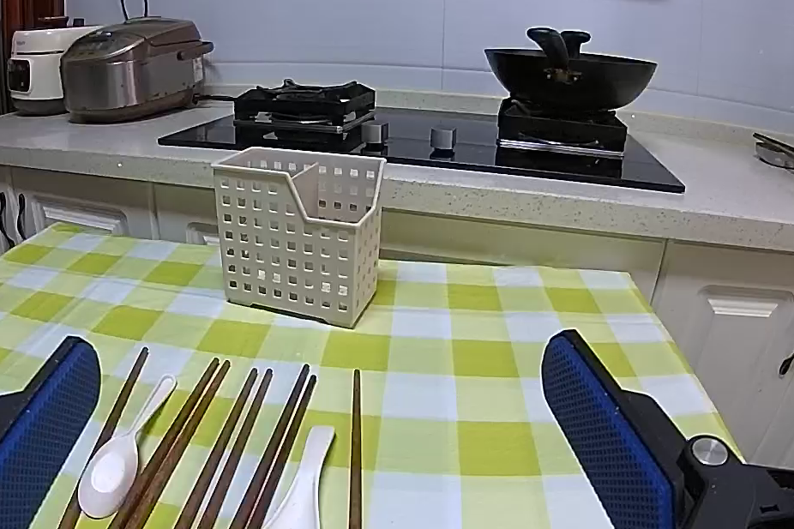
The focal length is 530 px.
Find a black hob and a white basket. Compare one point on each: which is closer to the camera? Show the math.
Black hob: at (598, 150), depth ≈ 74.0 cm
White basket: at (297, 216), depth ≈ 47.5 cm
Comparison: 47.5 < 74.0
Closer to the camera: white basket
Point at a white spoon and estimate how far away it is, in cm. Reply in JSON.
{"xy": [106, 479], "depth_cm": 27.8}
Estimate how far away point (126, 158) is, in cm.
77.8
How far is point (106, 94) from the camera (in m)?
1.014
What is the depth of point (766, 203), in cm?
54.2
